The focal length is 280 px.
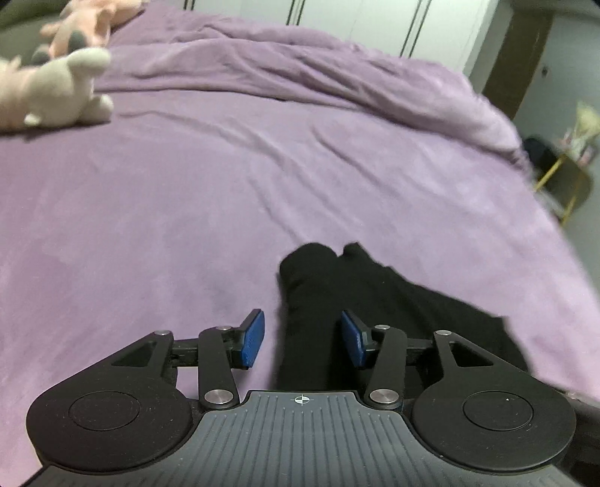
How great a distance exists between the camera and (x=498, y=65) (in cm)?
229.0

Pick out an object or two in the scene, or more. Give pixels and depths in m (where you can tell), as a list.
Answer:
- black garment (375, 296)
- purple blanket (188, 209): 0.267 m

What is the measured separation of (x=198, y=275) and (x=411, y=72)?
0.758 metres

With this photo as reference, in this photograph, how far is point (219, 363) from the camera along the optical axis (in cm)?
7.6

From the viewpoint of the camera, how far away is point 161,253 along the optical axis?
0.728 feet

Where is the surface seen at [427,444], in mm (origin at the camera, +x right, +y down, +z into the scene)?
(26, 41, 43)

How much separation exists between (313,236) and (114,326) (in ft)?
0.646

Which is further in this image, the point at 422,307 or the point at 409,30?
the point at 409,30

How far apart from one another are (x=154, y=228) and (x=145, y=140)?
0.654ft

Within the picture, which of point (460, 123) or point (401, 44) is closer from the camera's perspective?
point (460, 123)

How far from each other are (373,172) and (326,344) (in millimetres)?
309

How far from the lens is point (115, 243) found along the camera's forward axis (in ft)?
0.707

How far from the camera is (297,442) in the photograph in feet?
0.154

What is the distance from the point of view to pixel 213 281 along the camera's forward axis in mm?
216

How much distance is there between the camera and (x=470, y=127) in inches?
25.80

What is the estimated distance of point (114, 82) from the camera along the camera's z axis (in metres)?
0.478

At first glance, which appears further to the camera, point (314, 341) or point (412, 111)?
point (412, 111)

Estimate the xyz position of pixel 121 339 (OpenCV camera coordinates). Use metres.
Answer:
(-0.125, 0.064, 0.160)
